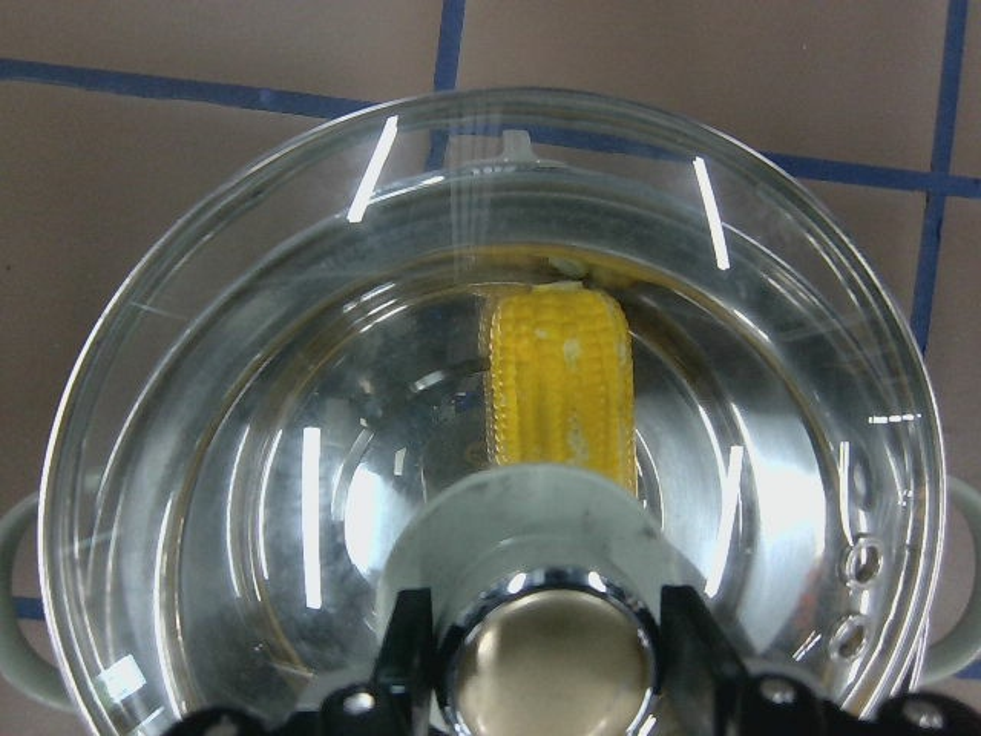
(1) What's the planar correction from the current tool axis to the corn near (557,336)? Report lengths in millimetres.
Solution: Go 8 millimetres to the right and 60 millimetres up.
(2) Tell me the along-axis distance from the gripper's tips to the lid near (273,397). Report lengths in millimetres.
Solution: About 48 millimetres along the axis.
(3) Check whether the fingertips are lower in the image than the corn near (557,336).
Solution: Yes.
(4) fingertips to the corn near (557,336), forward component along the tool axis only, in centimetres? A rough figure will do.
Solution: The corn near (557,336) is 7 centimetres ahead.
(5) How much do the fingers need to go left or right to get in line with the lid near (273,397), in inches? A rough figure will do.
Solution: 3 inches to the left, more or less.
